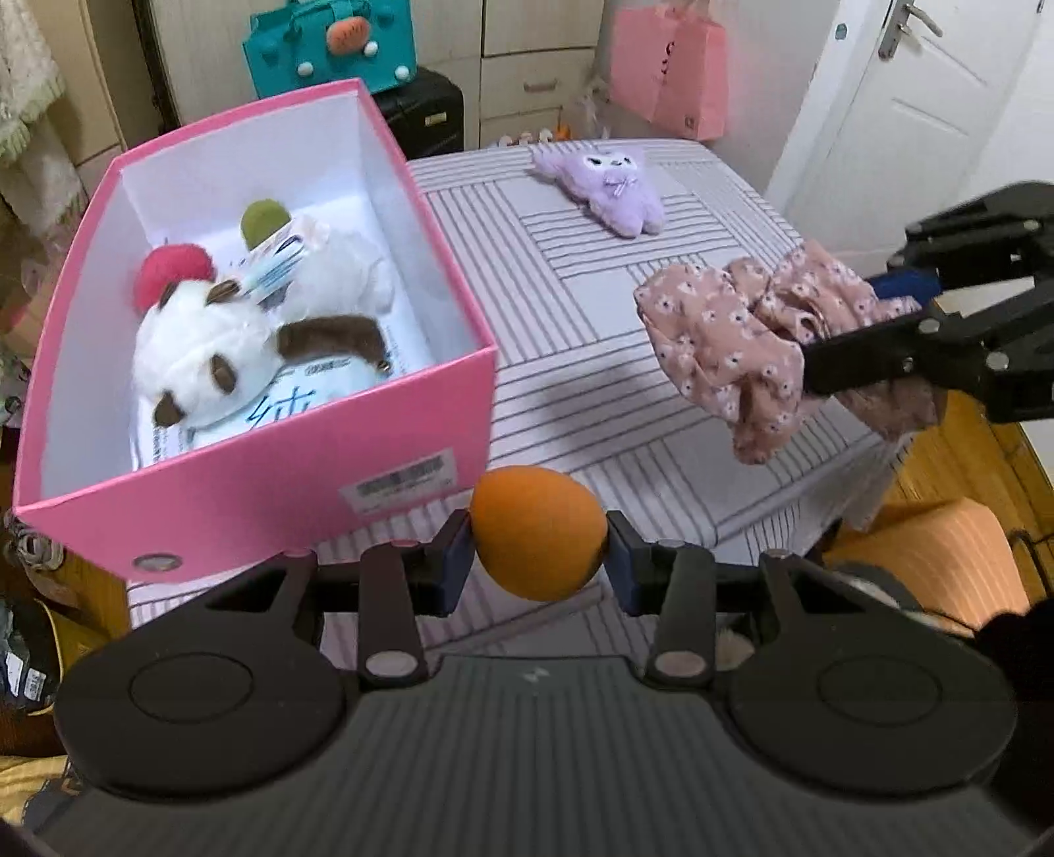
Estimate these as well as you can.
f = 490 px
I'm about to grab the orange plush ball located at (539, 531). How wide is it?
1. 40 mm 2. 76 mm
1
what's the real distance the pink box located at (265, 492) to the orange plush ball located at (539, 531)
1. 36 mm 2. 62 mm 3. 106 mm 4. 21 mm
3
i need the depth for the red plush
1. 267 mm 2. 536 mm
1
